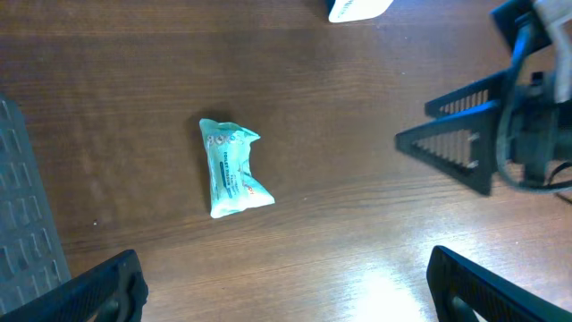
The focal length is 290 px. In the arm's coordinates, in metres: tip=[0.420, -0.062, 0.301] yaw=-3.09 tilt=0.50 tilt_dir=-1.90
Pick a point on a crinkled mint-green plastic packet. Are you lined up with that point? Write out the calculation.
Crinkled mint-green plastic packet: at (239, 193)
Going straight down, the gripper lands at: (242, 189)
Offset right in the picture ≈ -0.004 m
Offset up in the picture ≈ -0.005 m
Picture right, in the arm's axes = (cos(yaw), sin(yaw)) = (cos(-3.09), sin(-3.09)) = (-0.999, -0.052)
Picture up, in the arm's axes = (-sin(yaw), cos(yaw)) = (0.052, -0.999)
Move = offset right × picture right + offset up × picture up = -0.004 × (-0.999, -0.052) + (-0.005) × (0.052, -0.999) = (0.004, 0.005) m
Target = tip + move = (0.420, -0.062) + (0.004, 0.005) = (0.424, -0.057) m
Length of the move = √(0.004² + 0.005²) = 0.006 m
Lined up (within 0.02 m)? 0.006 < 0.02, so yes
